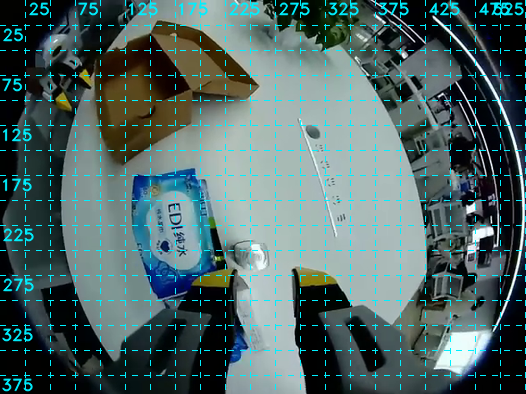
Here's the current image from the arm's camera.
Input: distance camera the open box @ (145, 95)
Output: 266 mm
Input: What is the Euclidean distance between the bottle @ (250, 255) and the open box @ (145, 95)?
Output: 386 mm
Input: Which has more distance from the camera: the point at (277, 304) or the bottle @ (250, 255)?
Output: the point at (277, 304)
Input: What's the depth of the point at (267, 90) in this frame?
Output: 376 mm
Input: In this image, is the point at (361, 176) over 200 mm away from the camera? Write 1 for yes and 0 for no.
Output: 1
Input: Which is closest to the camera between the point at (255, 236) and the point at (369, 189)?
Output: the point at (255, 236)
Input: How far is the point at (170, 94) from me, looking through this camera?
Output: 286 mm
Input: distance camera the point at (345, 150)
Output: 419 mm
